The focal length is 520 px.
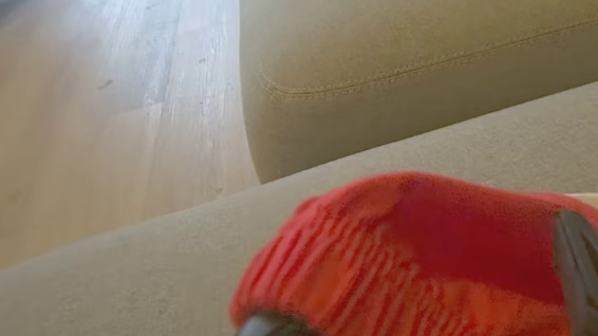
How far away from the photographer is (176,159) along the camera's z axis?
1072 mm

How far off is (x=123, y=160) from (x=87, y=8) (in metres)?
0.859

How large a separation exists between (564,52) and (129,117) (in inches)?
38.46

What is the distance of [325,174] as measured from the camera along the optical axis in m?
0.348

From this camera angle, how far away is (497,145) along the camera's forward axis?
11.98 inches

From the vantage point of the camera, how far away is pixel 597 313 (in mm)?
69

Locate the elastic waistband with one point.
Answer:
(405, 288)

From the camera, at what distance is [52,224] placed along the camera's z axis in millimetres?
1035

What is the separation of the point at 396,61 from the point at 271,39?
0.145m

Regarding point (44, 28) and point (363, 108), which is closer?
point (363, 108)

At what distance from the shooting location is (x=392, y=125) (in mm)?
484

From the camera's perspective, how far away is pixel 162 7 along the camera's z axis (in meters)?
1.652

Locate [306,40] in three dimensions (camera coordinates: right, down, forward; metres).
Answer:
(0.010, -0.124, 0.524)

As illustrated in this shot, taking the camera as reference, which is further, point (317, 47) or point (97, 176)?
point (97, 176)

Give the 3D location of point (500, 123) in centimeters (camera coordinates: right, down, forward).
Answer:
(13.3, -3.1, 32.8)

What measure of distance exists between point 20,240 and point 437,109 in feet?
2.706

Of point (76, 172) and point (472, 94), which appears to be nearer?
point (472, 94)

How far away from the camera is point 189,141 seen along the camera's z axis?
1.103 metres
